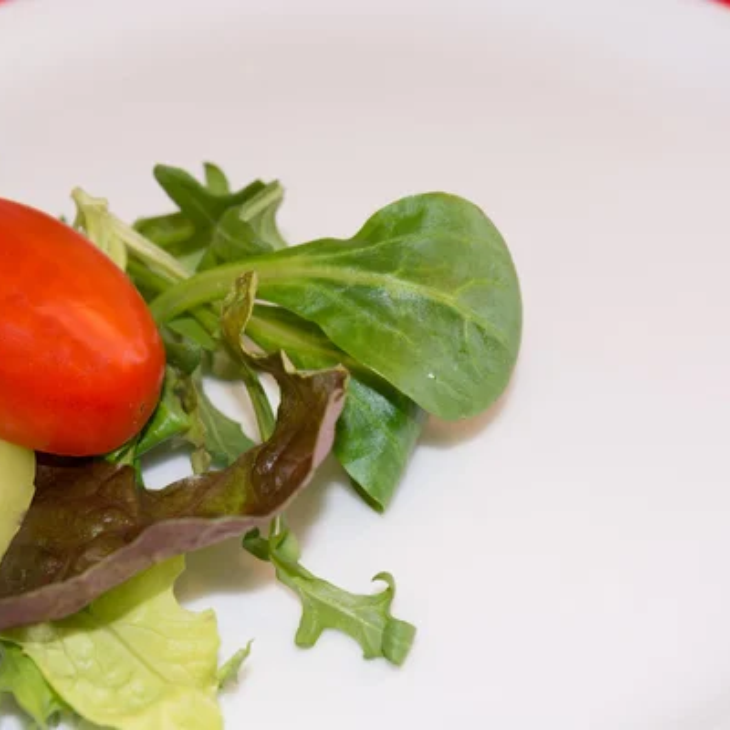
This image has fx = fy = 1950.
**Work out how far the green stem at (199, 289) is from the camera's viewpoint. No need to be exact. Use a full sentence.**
The green stem at (199, 289) sits 0.22 m from the camera.

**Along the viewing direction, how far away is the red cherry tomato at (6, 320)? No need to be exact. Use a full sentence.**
Along the camera's viewing axis, the red cherry tomato at (6, 320) is 0.20 m out.

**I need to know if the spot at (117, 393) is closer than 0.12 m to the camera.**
no

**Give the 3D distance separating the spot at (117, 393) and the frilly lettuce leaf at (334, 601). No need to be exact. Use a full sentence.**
The spot at (117, 393) and the frilly lettuce leaf at (334, 601) sit about 0.03 m from each other.

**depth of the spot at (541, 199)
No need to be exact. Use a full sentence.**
The camera depth at the spot at (541, 199) is 0.25 m.

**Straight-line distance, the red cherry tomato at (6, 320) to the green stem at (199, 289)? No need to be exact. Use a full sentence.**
Between the red cherry tomato at (6, 320) and the green stem at (199, 289), the distance is 0.03 m.

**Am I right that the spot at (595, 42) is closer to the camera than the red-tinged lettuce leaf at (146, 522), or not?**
no

